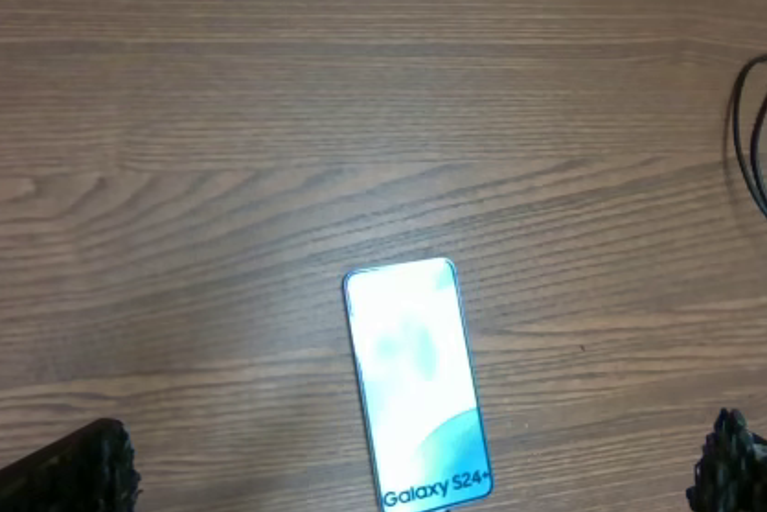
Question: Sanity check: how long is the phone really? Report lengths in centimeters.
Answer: around 15.7 cm

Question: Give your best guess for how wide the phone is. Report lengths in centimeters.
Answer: around 7.4 cm

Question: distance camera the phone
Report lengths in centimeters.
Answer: around 39.1 cm

